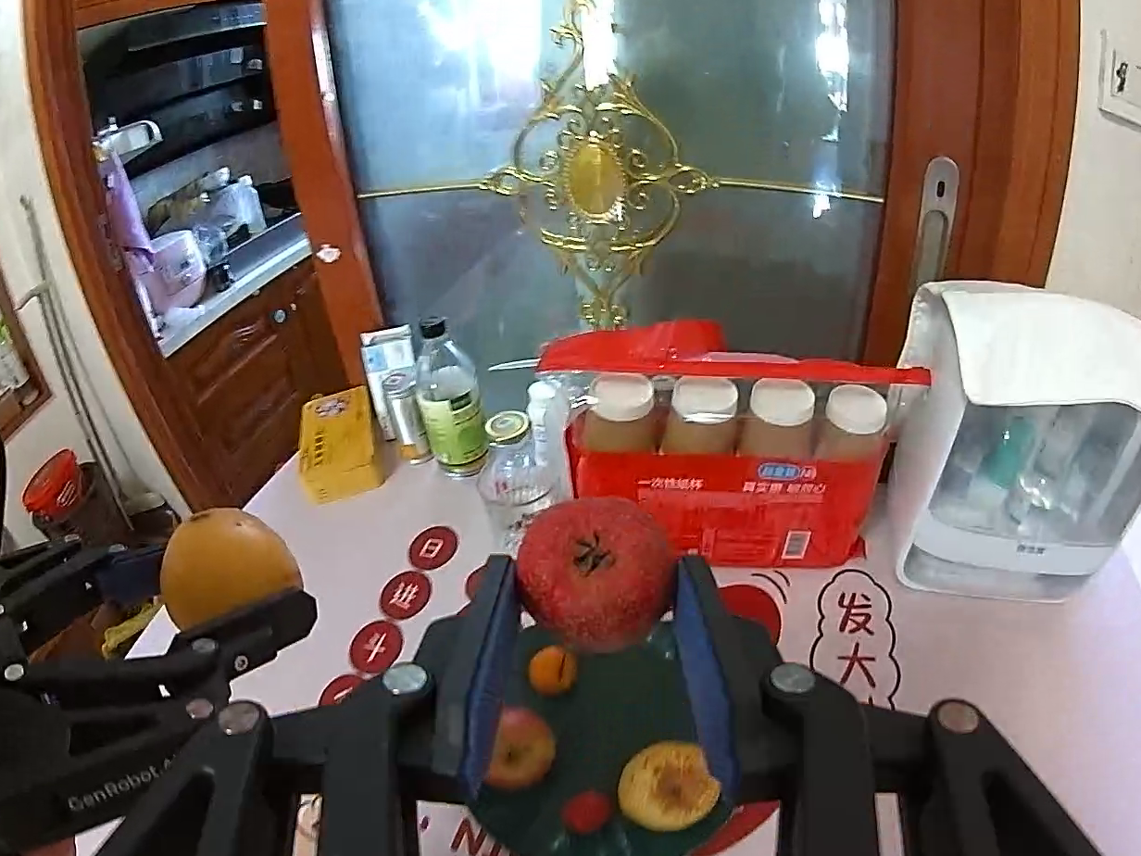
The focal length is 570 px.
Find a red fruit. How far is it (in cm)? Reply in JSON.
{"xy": [595, 560], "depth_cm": 11.2}
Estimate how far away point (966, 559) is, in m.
0.426
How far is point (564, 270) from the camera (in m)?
0.627
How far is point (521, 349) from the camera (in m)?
0.698
